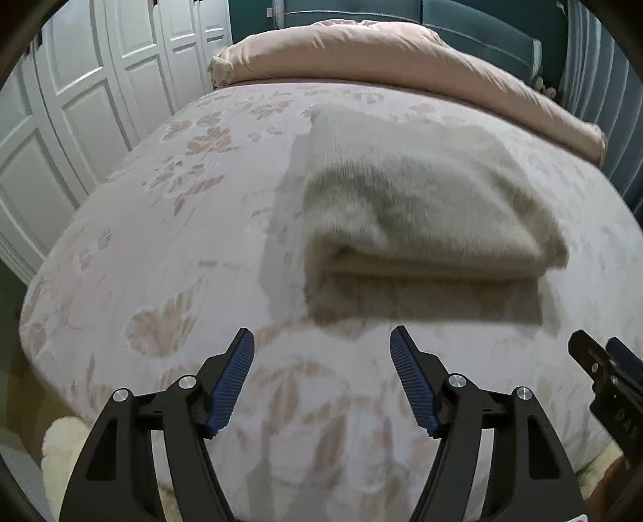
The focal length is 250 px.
Query: Figure out whether the bed at pixel (161, 249) or the folded sweater at pixel (418, 209) is nearer the camera.
Result: Looks like the folded sweater.
Query: Give me the range from the camera to pixel (312, 167). A rough figure will do.
Result: Roughly 175 millimeters from the viewpoint.
Query: distance camera pixel (158, 105)
A rough figure will do.
Result: It's roughly 900 millimeters from the lens.
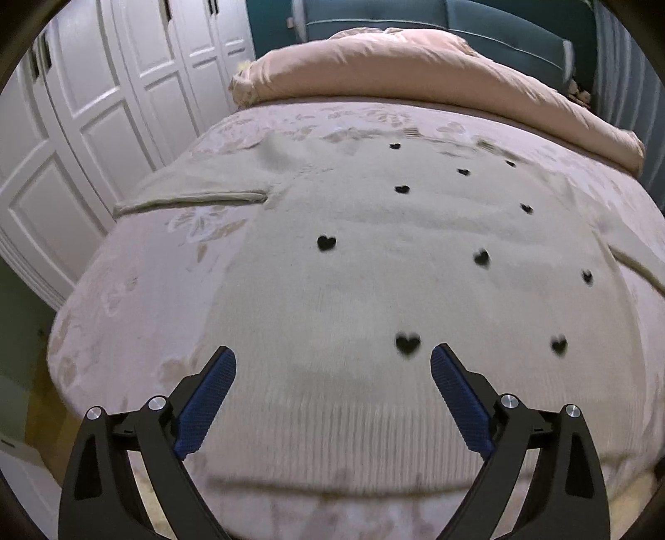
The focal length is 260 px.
Query: Figure out whether the rolled duvet at pixel (415, 70) or pixel (203, 271) is nearer the camera.
Result: Looks like pixel (203, 271).
Query: Give me the range from the camera to the bed at pixel (137, 299). A rough figure will do.
Result: Roughly 243 millimeters from the viewpoint.
Query: distance camera pixel (521, 391)
A rough figure will do.
Result: It's roughly 160 millimeters from the lens.
